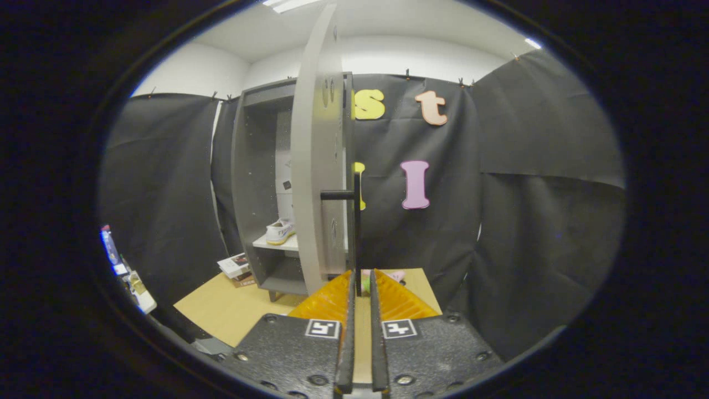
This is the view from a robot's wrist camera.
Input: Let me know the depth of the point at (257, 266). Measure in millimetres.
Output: I'd say 573 millimetres.
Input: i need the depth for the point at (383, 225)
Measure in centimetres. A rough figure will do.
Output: I'd estimate 102 centimetres.
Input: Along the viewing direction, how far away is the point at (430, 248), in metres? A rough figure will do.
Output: Roughly 1.02 metres from the viewpoint.
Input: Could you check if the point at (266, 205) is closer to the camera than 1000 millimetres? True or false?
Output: true
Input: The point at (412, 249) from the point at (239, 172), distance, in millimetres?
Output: Around 1017 millimetres.
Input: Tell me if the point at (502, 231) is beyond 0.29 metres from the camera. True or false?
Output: true
